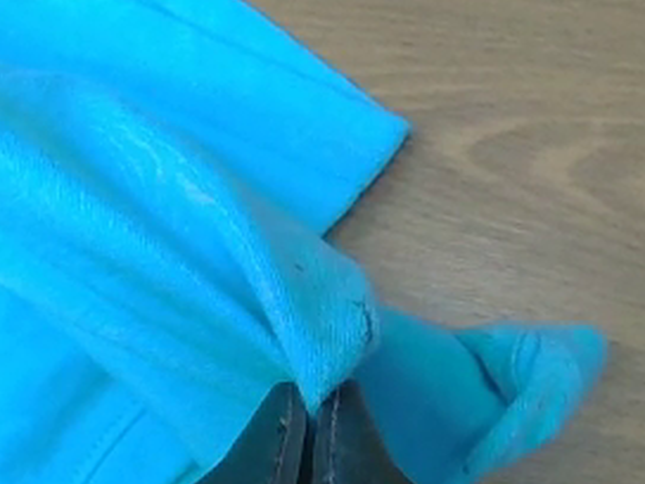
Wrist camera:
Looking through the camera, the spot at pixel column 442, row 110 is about 0.22 meters away.
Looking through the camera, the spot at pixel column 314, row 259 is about 0.18 meters away.
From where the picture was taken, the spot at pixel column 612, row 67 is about 0.22 meters away.
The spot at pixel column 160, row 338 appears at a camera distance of 0.20 meters.
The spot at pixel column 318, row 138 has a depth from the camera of 0.22 meters.
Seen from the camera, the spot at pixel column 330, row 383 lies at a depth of 0.15 meters.
